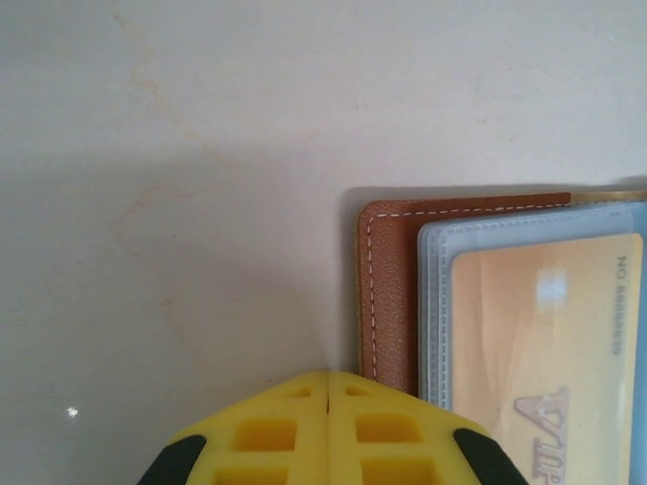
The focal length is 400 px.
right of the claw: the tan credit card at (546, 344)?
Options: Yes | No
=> Yes
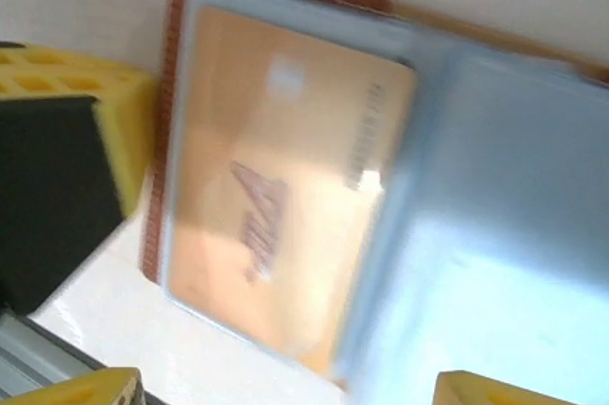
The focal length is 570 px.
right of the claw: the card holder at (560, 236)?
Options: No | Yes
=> Yes
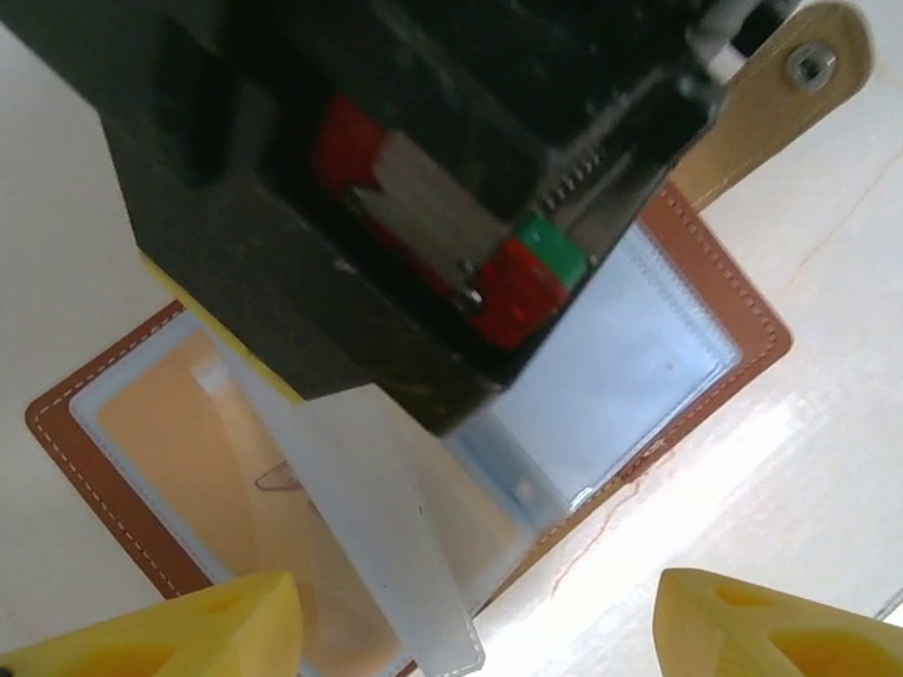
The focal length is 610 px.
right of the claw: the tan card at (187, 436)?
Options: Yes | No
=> No
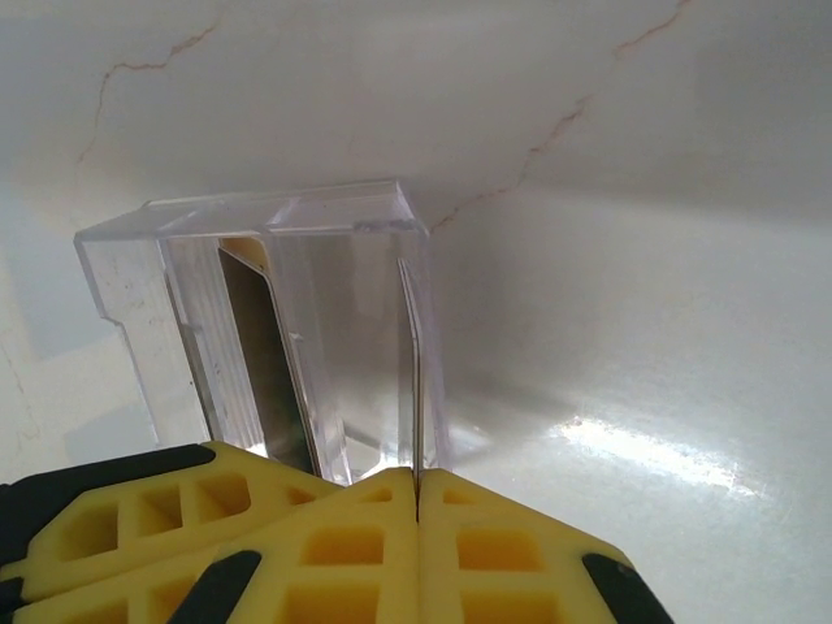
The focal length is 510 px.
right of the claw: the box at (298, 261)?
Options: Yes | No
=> No
